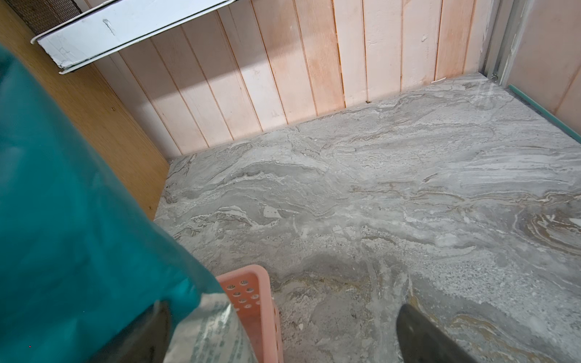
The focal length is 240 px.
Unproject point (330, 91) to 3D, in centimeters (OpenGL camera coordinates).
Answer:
(8.2, 17.6, -51.0)

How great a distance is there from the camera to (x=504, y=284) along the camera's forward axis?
0.815 feet

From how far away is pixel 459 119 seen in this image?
1.363 feet

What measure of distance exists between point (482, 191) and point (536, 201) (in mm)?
50

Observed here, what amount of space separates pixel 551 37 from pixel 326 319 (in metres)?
0.493

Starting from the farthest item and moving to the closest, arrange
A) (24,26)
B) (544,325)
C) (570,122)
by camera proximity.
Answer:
(570,122) > (24,26) > (544,325)

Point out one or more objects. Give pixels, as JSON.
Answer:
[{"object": "teal bag", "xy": [42, 208]}]

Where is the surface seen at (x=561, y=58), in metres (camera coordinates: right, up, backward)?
(0.391, 0.165, -0.363)

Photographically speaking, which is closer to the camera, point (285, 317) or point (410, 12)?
point (285, 317)

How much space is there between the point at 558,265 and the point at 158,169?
1.991 feet

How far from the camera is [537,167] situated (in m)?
0.322

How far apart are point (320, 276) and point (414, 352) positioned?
0.719 feet

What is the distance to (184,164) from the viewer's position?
1.849 feet

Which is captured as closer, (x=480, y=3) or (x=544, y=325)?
(x=544, y=325)

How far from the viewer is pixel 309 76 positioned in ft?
1.604

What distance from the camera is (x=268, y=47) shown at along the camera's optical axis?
45.0 centimetres

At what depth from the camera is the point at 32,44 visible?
0.283 meters

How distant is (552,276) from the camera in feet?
0.799
